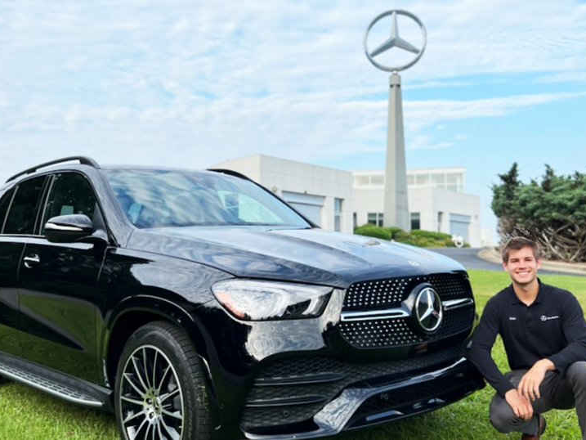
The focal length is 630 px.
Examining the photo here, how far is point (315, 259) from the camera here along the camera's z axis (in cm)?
306

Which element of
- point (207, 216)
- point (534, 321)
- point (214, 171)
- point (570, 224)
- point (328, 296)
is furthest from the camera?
point (570, 224)

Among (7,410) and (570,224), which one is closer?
(7,410)

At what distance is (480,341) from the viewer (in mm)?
3435

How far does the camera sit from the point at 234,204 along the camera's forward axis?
4.39 metres

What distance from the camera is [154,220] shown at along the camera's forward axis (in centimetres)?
378

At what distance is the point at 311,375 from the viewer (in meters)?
2.81

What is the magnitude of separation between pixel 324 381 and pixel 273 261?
23.6 inches

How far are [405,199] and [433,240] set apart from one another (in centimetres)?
576

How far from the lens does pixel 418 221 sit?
6340 cm

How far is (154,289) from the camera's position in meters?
3.11

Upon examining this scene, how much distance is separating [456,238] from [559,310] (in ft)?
149

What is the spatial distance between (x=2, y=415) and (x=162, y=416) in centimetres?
189

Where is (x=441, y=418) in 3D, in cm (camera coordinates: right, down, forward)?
(97, 129, 410)

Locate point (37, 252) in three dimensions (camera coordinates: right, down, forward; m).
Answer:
(-1.69, 0.21, 4.23)

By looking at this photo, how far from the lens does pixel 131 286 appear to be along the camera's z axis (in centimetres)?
325

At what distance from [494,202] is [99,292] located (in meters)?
24.4

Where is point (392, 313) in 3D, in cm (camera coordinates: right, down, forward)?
(47, 45, 300)

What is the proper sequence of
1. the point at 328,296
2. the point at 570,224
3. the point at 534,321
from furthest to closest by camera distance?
the point at 570,224 > the point at 534,321 > the point at 328,296

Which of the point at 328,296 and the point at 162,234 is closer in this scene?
the point at 328,296

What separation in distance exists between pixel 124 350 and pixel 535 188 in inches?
871

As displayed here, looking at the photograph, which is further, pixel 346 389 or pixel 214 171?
pixel 214 171

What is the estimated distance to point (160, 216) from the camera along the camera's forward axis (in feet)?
12.7
